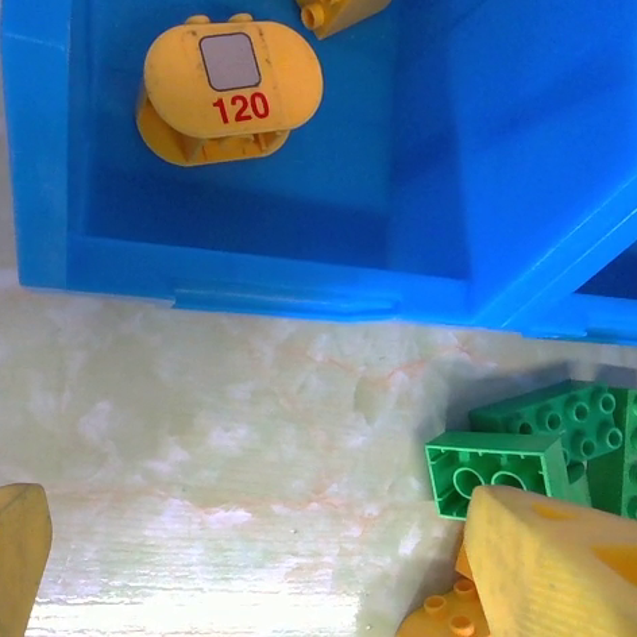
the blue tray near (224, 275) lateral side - Left
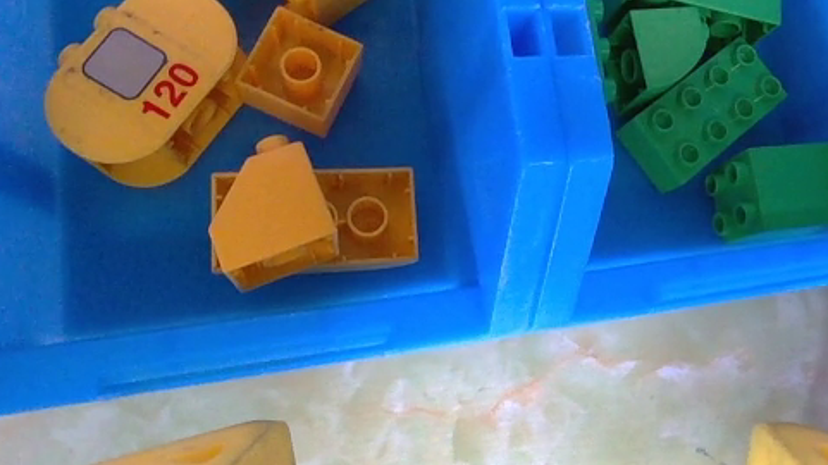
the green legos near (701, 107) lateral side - Right
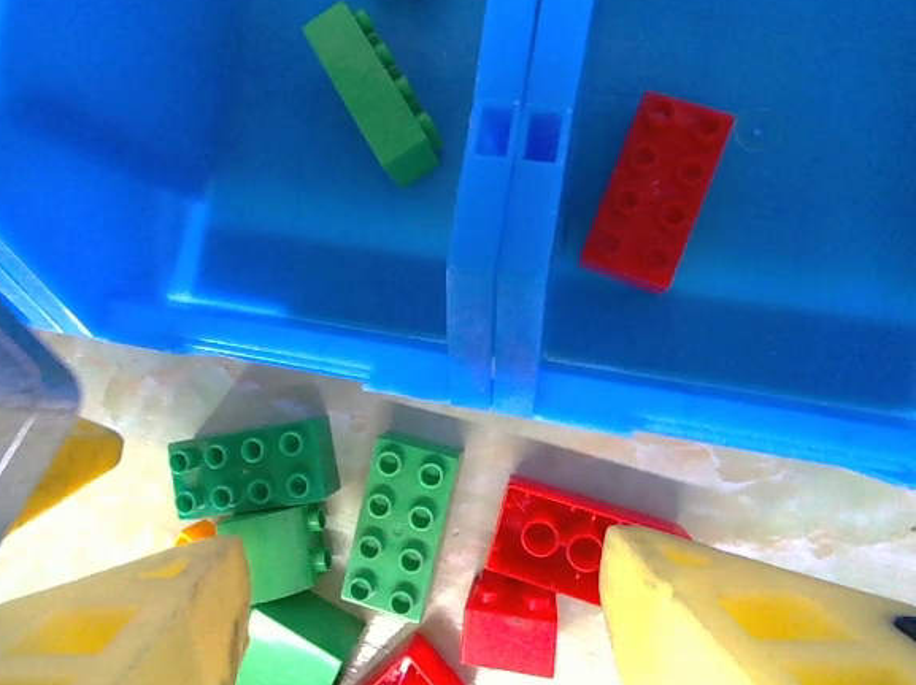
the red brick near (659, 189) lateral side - Right
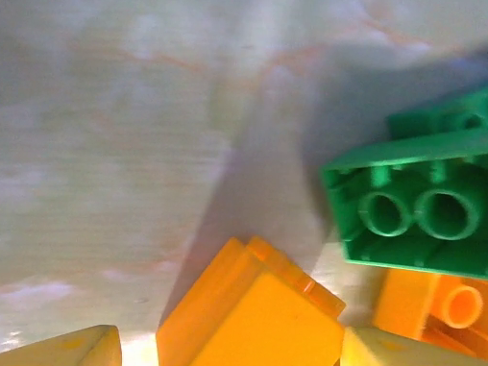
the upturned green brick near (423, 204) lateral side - Right
